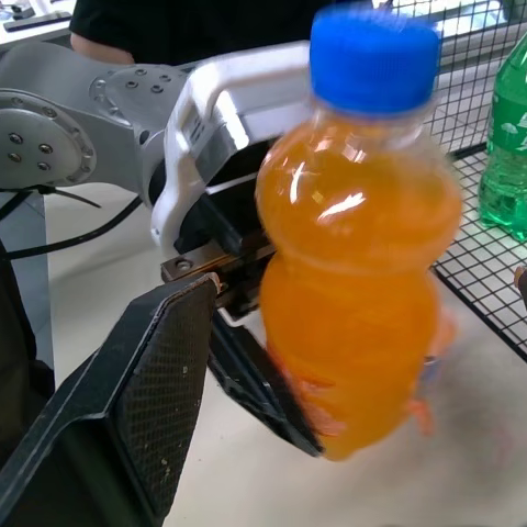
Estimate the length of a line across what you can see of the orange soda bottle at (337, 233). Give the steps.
True size ~ 4.5 cm
Edges: (271, 236), (457, 228)
Apparent size = sqrt((457 - 271)**2 + (236 - 228)**2) = 186 px
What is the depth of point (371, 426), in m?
0.14
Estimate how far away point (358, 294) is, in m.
0.10
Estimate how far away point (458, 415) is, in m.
0.21
